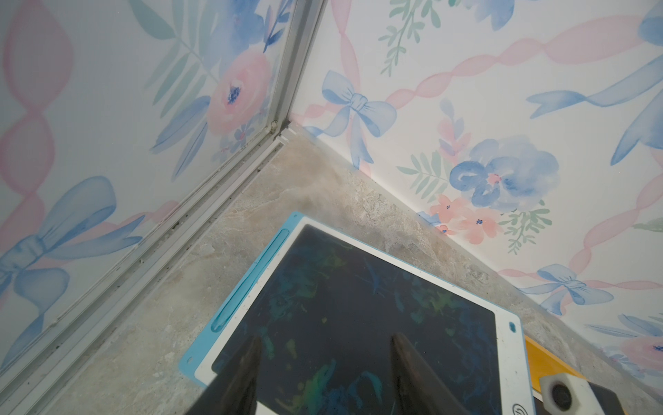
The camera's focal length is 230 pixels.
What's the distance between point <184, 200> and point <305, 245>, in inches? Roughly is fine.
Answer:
9 inches.
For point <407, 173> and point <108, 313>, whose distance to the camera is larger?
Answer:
Point <407, 173>.
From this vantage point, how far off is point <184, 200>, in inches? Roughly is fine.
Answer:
14 inches.
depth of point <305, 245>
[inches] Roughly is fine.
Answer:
10 inches.
